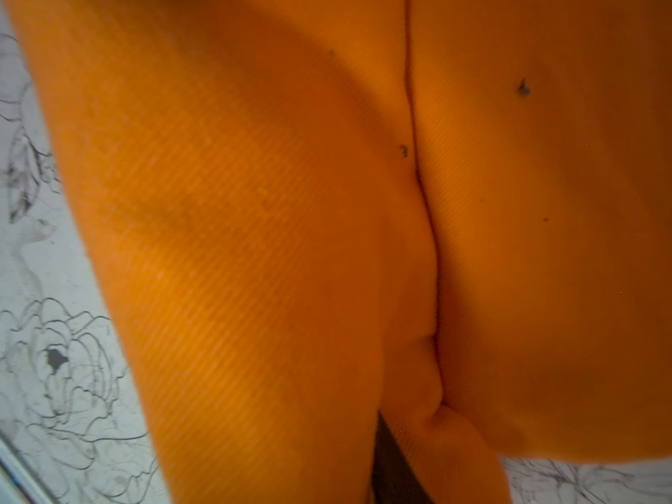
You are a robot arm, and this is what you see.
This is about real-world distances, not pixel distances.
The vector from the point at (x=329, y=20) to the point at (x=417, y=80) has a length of 1.4 in.
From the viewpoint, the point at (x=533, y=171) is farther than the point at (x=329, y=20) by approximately 0.9 in.
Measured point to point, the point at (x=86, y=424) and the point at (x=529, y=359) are 9.3 in apart.
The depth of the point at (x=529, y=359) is 4.4 in.
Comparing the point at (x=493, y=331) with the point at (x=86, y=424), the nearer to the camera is the point at (x=493, y=331).
